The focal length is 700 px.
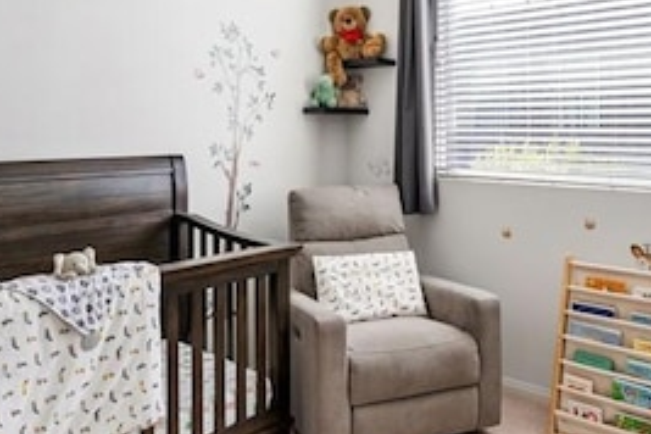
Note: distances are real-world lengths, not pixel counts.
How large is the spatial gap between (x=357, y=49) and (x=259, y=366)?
6.16 feet

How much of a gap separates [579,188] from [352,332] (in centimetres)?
119

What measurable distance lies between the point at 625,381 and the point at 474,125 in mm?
1377

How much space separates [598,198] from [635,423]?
35.7 inches

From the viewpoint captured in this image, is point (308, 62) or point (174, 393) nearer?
point (174, 393)

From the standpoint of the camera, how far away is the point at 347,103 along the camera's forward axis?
383cm

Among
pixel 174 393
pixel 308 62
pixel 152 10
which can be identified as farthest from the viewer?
pixel 308 62

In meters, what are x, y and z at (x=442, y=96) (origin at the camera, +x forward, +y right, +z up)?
(3.63, 0.63, 0.65)

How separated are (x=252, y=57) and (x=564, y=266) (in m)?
1.82

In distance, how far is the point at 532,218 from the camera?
3268mm

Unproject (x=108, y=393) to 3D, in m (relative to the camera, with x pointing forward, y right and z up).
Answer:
(2.15, -0.61, -0.49)

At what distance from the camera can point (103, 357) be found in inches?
83.3

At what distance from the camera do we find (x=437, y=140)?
12.0ft

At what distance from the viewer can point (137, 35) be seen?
3.08 metres

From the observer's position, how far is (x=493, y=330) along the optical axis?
2.86 metres

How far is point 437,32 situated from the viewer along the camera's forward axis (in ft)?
11.7

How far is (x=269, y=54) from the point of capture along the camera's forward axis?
363 cm

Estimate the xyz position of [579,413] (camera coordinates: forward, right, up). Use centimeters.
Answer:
(296, 105, -79)

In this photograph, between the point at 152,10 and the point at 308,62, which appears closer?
the point at 152,10

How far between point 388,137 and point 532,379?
1.42 metres

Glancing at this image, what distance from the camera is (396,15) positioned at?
369 centimetres

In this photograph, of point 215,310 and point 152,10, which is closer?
point 215,310

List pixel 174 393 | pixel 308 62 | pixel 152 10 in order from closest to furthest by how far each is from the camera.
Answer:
pixel 174 393 → pixel 152 10 → pixel 308 62
